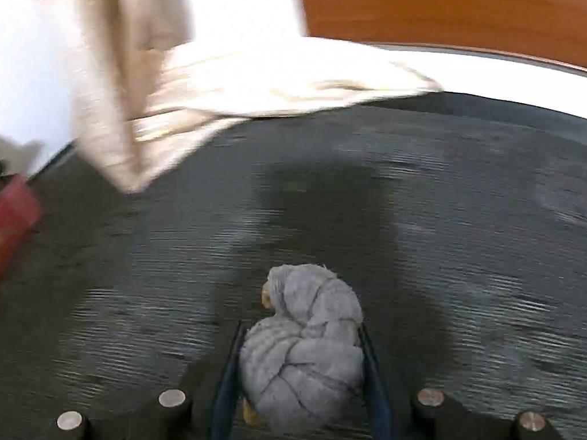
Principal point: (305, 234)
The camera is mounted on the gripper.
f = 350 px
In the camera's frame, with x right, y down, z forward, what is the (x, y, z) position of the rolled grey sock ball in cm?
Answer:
(0.2, 3.4, 10.0)
